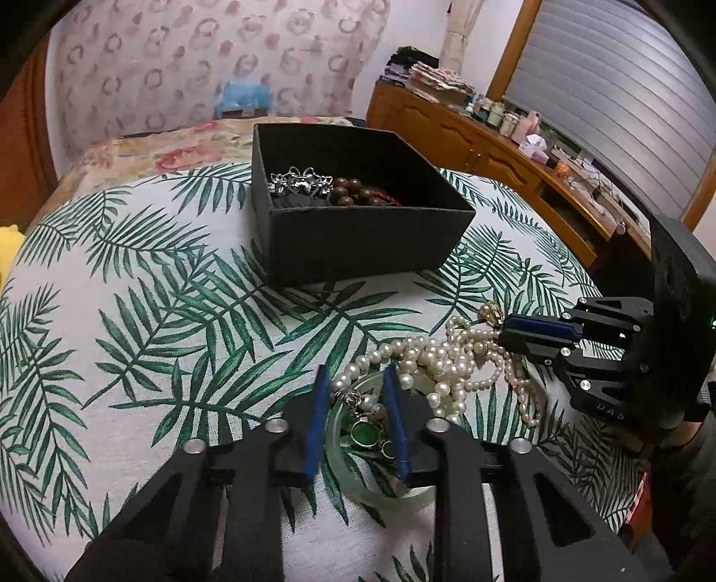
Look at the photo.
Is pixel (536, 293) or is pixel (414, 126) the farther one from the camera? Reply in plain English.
Comparing pixel (414, 126) and pixel (536, 293), the more distant object is pixel (414, 126).
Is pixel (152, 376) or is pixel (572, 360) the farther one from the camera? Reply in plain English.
Comparing pixel (572, 360) and pixel (152, 376), the more distant object is pixel (572, 360).
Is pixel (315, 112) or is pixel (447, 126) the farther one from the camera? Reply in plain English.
Comparing pixel (447, 126) and pixel (315, 112), the more distant object is pixel (315, 112).
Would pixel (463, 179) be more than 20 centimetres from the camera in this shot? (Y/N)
Y
